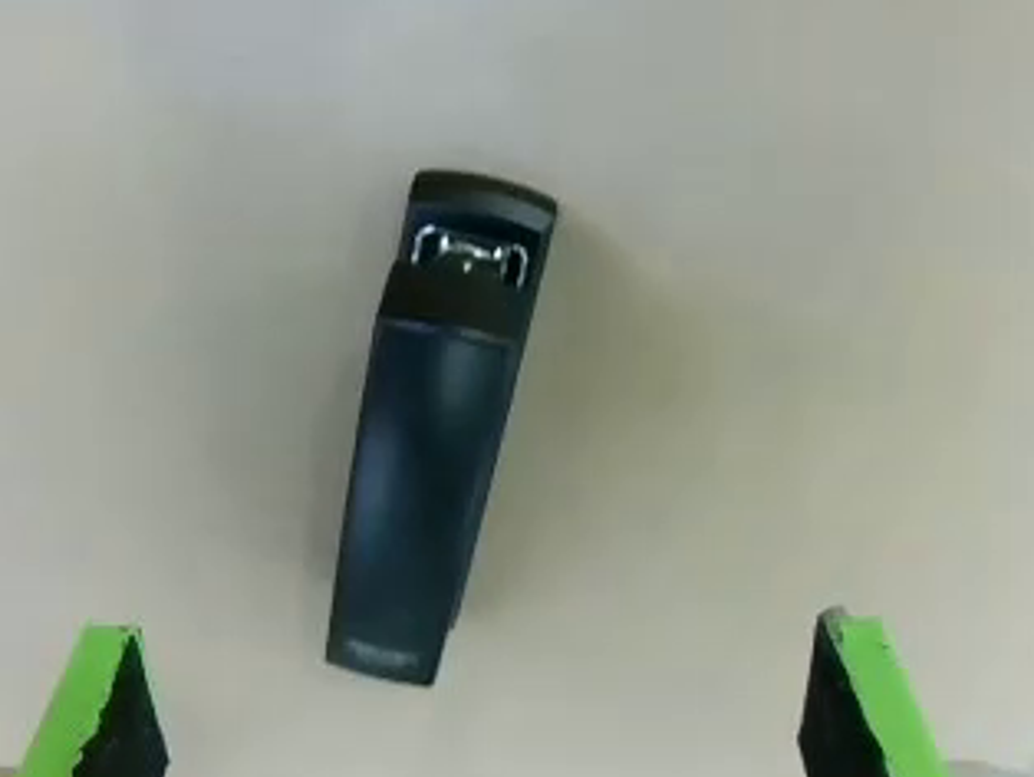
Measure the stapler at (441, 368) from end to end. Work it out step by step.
True size ~ 11.9 cm
Opposite edges: (367, 676), (487, 180)
Size in pixels = sqrt((487 - 367)**2 + (676 - 180)**2) = 510 px
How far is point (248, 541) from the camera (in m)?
0.309
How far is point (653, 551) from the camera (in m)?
0.296
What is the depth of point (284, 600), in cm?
31.6
